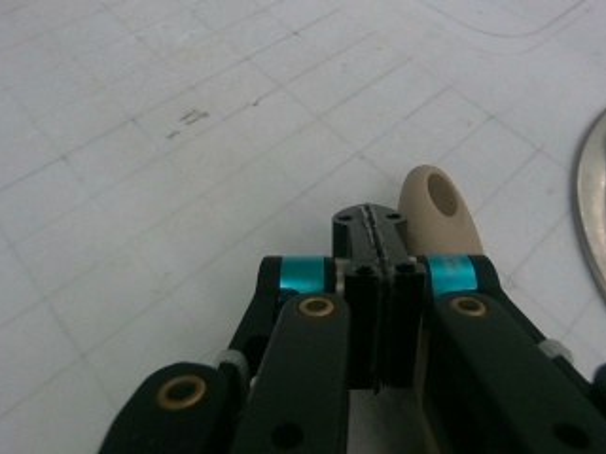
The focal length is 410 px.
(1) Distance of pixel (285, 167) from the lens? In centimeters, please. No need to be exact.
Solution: roughly 13 centimeters
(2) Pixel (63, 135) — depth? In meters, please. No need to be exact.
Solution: roughly 0.13 meters
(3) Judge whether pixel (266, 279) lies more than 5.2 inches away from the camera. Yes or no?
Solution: no
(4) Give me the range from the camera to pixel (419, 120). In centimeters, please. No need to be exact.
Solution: roughly 14 centimeters
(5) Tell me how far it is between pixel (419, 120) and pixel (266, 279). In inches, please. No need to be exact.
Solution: roughly 3 inches
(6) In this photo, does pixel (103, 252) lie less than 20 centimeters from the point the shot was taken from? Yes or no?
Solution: yes
